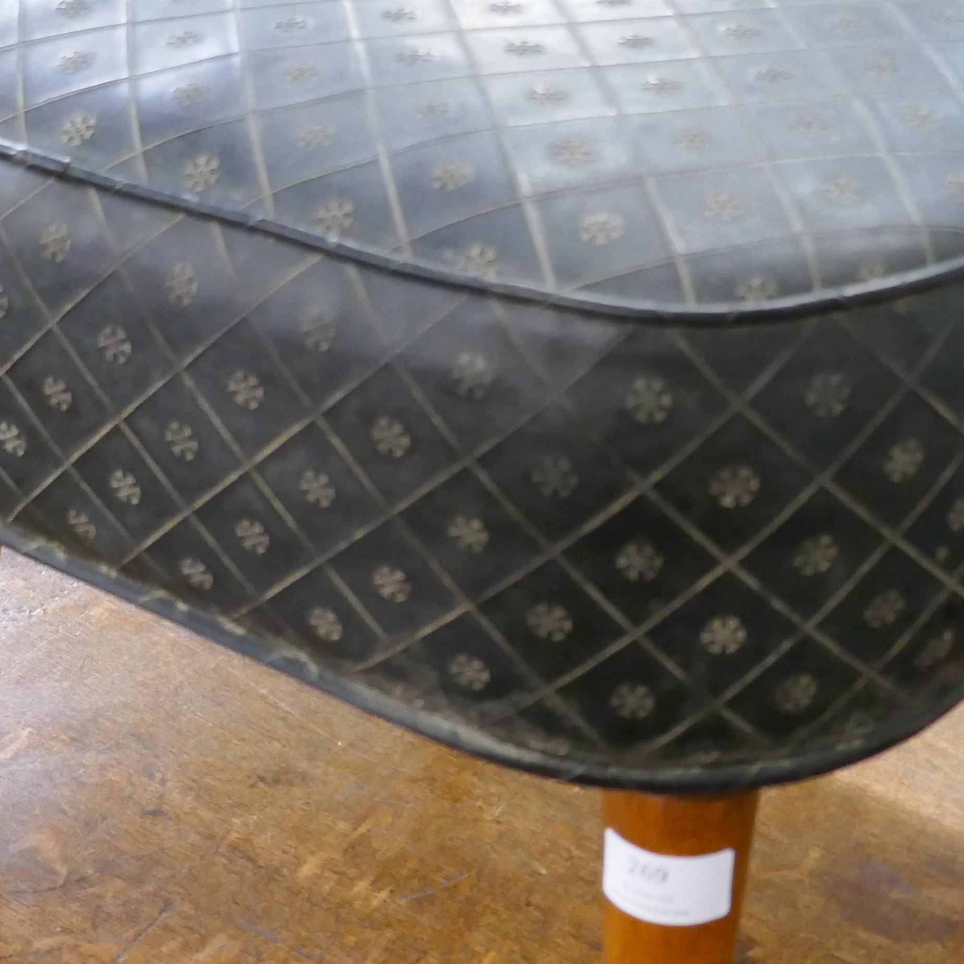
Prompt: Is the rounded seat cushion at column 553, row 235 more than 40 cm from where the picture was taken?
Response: yep

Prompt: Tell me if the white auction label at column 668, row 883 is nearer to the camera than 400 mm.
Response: nope

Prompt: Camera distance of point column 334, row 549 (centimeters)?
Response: 75.8 cm

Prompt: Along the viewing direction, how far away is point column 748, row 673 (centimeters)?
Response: 74.2 cm

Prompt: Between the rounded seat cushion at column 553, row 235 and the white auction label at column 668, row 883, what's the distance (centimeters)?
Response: 20.6 cm

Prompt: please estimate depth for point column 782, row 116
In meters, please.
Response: 0.741 m

